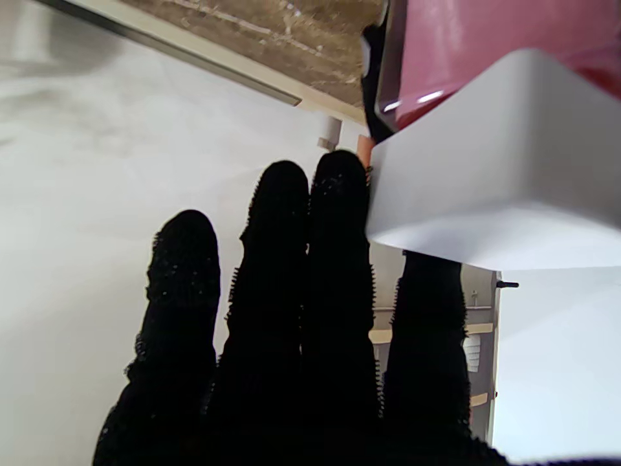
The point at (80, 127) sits 19.1 in from the camera.
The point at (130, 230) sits 20.4 in from the camera.
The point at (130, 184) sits 20.4 in from the camera.
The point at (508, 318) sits 39.0 in from the camera.
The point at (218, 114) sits 23.1 in from the camera.
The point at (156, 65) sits 21.1 in from the camera.
